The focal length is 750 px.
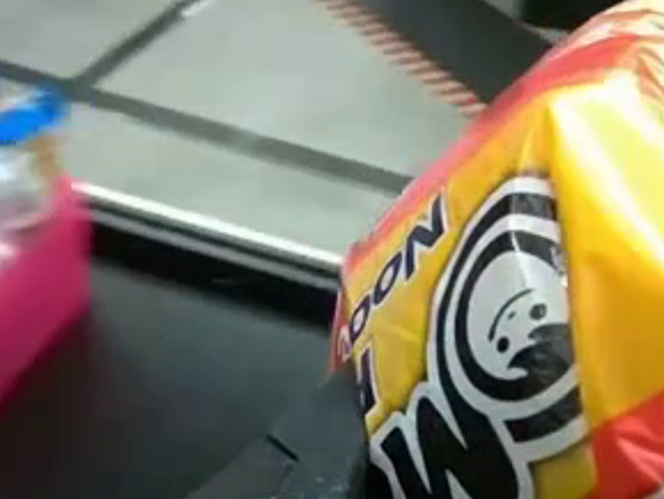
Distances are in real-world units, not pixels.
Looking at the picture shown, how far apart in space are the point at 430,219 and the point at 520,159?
0.59 inches

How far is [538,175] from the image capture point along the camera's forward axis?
0.232 ft

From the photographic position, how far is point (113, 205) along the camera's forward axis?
42.8 cm

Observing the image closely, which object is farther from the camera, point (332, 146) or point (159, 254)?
point (332, 146)

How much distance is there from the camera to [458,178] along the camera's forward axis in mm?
82

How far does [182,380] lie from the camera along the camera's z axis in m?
0.38

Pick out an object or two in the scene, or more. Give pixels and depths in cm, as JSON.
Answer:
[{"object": "orange noodle packet", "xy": [607, 327], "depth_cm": 6.3}]

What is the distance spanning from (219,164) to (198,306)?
151.2 centimetres

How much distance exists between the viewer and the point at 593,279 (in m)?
0.06

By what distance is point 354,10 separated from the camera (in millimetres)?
2488

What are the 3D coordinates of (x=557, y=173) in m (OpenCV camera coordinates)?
(0.021, -0.007, 0.068)

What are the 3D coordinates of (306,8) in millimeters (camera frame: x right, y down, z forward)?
(-76, -796, 2498)

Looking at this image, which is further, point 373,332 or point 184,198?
point 184,198

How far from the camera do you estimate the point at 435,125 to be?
2028mm

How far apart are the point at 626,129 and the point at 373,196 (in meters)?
1.74

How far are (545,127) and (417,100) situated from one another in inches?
82.45

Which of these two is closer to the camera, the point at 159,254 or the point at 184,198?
the point at 159,254

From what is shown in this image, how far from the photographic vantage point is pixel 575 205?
0.07 metres
